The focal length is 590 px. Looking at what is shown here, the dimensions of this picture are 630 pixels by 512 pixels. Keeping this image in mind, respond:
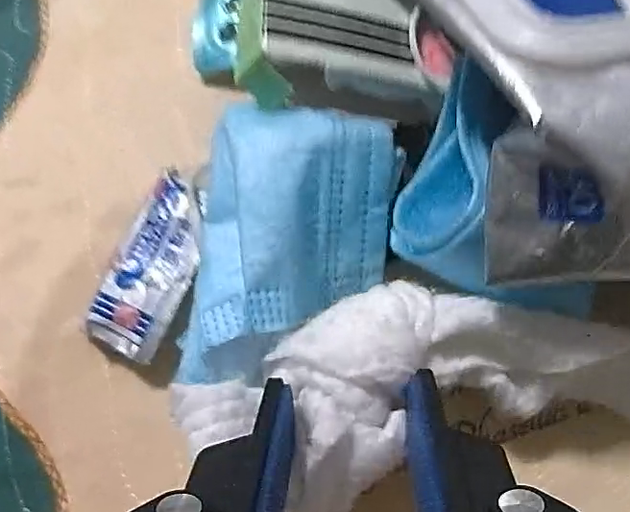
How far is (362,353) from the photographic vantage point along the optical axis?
0.429ft

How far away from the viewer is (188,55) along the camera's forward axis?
0.214 meters

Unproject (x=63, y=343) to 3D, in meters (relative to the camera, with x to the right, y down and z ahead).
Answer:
(-0.082, 0.028, 0.179)

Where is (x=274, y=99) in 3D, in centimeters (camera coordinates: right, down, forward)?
(-1.2, -4.6, 17.2)

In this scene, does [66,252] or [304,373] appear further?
[66,252]

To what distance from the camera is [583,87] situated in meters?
0.104

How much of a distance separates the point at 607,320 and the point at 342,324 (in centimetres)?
8.2

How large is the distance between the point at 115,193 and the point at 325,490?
4.86 inches

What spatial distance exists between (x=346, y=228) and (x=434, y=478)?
0.271 ft

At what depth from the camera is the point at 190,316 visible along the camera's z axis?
0.568ft

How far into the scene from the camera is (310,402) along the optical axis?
0.419 ft

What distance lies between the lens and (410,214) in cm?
15.2

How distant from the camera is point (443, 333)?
5.27 inches

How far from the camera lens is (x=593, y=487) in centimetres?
14.1

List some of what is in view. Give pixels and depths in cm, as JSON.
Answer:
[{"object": "crumpled white tissue", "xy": [353, 432], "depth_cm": 12.8}, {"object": "small candy wrapper", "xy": [152, 269], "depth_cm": 17.2}]

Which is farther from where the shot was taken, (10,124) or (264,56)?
(10,124)

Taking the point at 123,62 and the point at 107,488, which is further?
the point at 123,62

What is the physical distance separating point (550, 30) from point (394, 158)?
0.063 meters
